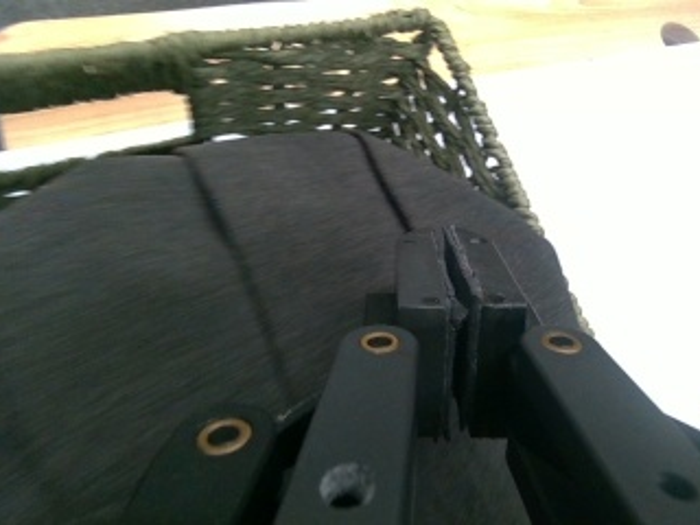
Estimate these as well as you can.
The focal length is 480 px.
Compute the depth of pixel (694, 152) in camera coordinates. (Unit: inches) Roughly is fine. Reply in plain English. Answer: The z-distance from the camera to pixel (694, 152) is 14 inches.
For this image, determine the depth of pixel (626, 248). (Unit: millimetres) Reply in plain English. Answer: From the lens, pixel (626, 248) is about 307 millimetres away.
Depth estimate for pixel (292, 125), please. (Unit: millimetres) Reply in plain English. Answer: The z-distance from the camera to pixel (292, 125) is 212 millimetres.
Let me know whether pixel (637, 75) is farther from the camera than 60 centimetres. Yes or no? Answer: No
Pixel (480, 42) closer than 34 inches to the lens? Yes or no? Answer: Yes
